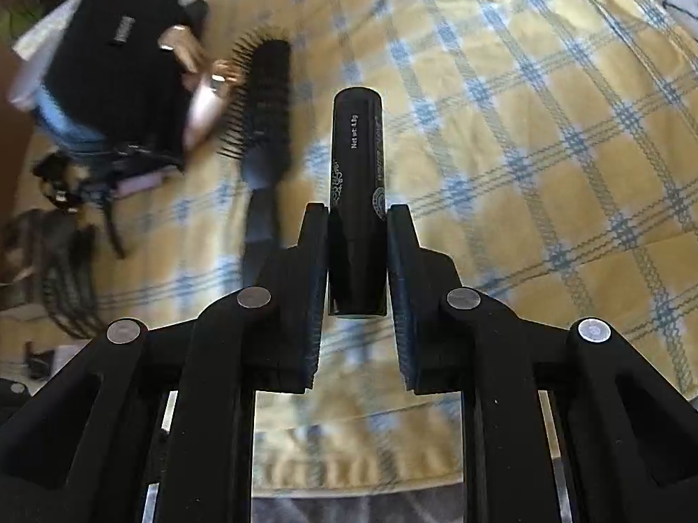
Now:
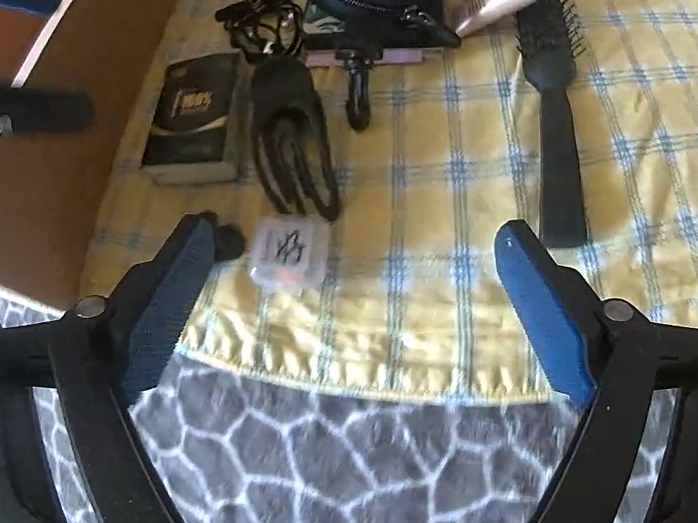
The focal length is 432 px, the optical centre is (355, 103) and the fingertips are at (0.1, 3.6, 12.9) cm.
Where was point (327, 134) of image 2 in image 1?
[93, 269]
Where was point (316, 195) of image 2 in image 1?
[88, 322]
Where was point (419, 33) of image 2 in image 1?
[145, 160]
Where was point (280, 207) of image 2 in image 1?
[71, 334]
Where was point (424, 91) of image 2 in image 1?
[165, 211]
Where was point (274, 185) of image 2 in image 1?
[61, 319]
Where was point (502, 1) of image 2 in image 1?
[202, 108]
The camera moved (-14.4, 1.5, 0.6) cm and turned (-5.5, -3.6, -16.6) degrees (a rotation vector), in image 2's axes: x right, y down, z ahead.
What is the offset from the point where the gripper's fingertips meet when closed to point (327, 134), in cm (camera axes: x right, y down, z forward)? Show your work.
In image 1: (93, 269)
Lens distortion: too large to triangulate
Depth by eye ≈ 21.1 cm
Right of the camera = (x − centre x) × depth / focal length = (327 − 355) × 21.1 / 432 = -1.4 cm
Down from the camera = (y − centre y) × depth / focal length = (134 − 103) × 21.1 / 432 = 1.5 cm
Offset = (right, down, depth) − fingertips = (-1.4, 1.5, 21.1) − (0.1, 3.6, 12.9) = (-1.5, -2.1, 8.2) cm
Between the fingers? no
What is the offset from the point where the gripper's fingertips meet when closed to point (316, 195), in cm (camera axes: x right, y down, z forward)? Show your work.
In image 1: (88, 322)
Lens distortion: too large to triangulate
Depth by eye ≈ 19.6 cm
Right of the camera = (x − centre x) × depth / focal length = (316 − 355) × 19.6 / 432 = -1.8 cm
Down from the camera = (y − centre y) × depth / focal length = (195 − 103) × 19.6 / 432 = 4.2 cm
Offset = (right, down, depth) − fingertips = (-1.8, 4.2, 19.6) − (0.1, 3.6, 12.9) = (-1.9, 0.6, 6.7) cm
Between the fingers? no
